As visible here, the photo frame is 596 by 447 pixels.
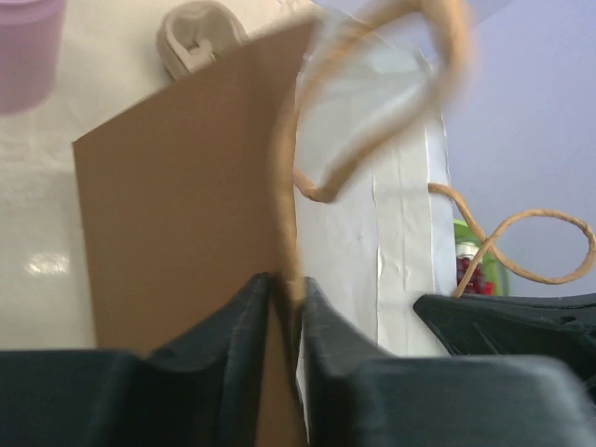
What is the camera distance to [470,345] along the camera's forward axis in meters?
0.20

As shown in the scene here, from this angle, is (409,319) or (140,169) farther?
(409,319)

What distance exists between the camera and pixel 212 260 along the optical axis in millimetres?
170

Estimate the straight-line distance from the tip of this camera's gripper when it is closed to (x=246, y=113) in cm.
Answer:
7.7

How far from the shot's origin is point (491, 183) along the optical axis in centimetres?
71.5

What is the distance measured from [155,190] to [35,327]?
0.741ft

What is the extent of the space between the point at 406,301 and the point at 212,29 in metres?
0.39

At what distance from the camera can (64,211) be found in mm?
351

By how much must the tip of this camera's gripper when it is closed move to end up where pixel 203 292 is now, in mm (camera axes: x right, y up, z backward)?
(-40, -7, -25)

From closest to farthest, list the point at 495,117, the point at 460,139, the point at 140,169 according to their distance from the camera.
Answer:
the point at 140,169, the point at 495,117, the point at 460,139

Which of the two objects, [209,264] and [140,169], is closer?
[209,264]

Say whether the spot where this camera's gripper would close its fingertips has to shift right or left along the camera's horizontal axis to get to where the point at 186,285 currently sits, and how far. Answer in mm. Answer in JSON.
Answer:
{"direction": "left", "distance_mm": 51}

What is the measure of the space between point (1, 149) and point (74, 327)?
0.583 feet

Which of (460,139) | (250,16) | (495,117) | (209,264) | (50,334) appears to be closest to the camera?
(209,264)

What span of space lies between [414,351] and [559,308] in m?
0.09

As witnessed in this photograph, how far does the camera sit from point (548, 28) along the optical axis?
648 mm

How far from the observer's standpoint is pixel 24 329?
1.033ft

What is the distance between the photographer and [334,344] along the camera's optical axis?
82 millimetres

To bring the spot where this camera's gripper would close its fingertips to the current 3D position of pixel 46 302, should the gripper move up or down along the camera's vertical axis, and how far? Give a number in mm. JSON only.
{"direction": "down", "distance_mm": 45}

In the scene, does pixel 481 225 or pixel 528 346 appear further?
pixel 481 225

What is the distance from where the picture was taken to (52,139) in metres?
0.36

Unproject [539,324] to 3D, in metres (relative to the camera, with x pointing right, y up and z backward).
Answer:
(0.114, -0.048, -0.174)

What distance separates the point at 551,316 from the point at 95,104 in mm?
444

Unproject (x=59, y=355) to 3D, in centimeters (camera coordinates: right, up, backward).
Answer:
(-2.3, -1.2, -3.4)

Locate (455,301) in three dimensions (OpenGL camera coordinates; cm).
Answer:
(8.8, -4.3, -20.9)

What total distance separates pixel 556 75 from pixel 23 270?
82.4cm

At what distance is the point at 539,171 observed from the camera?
0.65 metres
